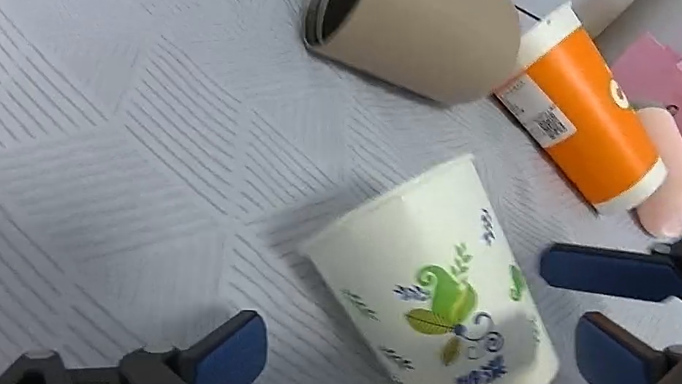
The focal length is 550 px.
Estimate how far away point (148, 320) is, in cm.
15.1
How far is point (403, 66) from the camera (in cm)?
27.3
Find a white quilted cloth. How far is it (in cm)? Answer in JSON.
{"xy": [86, 137], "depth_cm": 16.9}
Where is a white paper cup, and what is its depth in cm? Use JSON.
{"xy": [423, 269], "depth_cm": 15.6}
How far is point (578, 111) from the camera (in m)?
0.335
